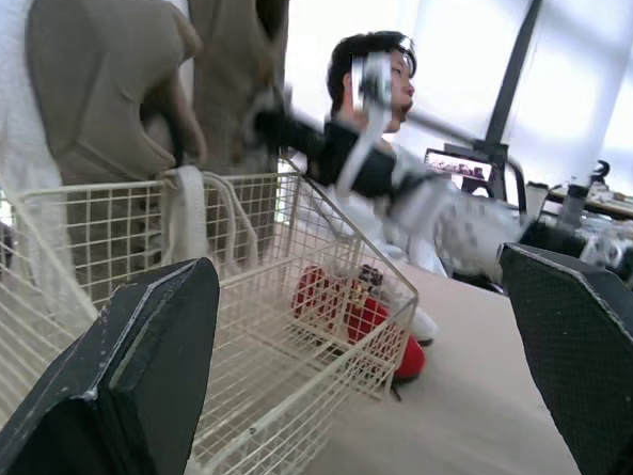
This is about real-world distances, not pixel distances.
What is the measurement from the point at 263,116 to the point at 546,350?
0.280m

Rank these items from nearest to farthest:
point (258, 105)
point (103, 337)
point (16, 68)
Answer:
point (103, 337) < point (16, 68) < point (258, 105)

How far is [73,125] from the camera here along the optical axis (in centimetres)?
21.0

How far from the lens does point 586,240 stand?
30.6 cm

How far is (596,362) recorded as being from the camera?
0.219 feet

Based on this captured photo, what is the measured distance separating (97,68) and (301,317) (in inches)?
12.89

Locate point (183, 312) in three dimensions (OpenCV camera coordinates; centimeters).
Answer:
(-2.3, 1.3, 7.5)

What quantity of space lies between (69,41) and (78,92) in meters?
0.023

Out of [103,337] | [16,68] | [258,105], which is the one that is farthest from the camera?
[258,105]

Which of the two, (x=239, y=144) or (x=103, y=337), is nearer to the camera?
(x=103, y=337)

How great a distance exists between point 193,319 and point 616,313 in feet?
0.231

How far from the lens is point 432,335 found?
480mm

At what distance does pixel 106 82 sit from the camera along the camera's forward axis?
0.208 m

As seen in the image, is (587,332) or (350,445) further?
(350,445)

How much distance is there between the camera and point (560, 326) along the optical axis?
0.076 meters

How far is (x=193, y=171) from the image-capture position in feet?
0.827

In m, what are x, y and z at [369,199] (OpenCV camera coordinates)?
(0.044, -0.031, 0.348)

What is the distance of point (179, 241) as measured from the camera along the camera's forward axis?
0.255 meters

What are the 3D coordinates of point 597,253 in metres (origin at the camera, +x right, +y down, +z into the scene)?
(0.201, 0.011, 0.302)

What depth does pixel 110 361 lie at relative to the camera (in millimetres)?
59

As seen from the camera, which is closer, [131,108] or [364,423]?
[131,108]

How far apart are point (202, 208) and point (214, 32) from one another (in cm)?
10.7

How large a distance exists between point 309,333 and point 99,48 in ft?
1.131
